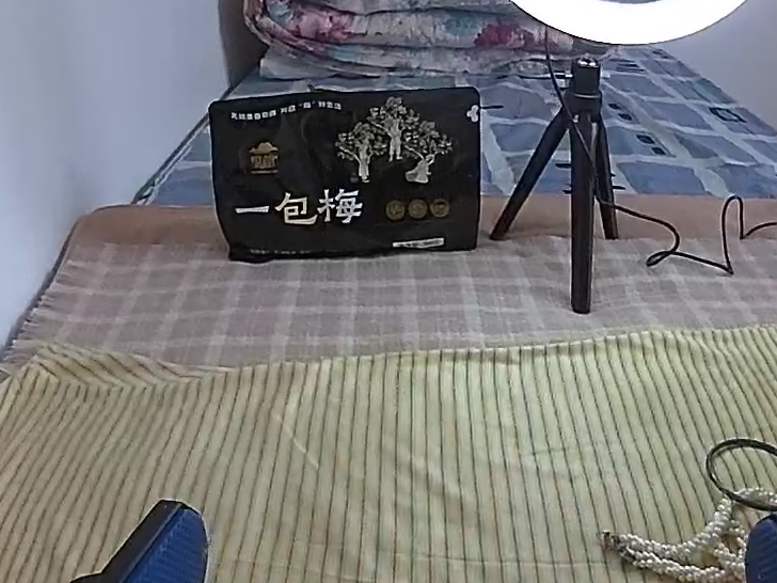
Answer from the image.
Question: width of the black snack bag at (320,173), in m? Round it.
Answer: Best guess: 0.14 m.

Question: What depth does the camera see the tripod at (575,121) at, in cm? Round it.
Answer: About 52 cm.

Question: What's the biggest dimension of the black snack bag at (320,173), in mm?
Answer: I'd guess 234 mm.

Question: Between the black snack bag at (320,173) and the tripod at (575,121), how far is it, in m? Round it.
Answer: Looks like 0.22 m.

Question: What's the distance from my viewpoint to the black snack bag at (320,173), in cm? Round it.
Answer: Roughly 55 cm.

